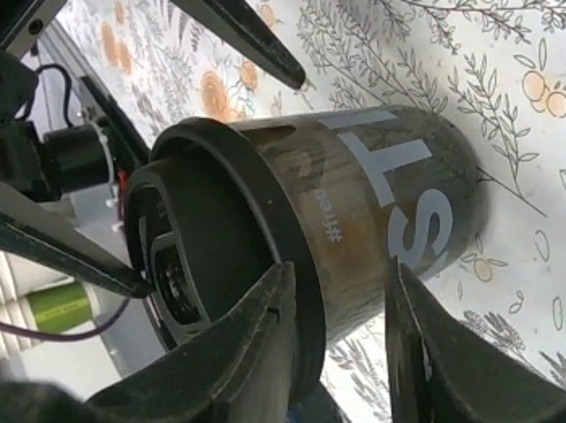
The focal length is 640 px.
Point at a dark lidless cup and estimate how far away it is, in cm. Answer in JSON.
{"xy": [333, 196], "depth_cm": 17.8}
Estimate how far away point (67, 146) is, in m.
0.592
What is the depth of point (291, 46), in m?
0.315
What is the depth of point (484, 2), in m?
0.210
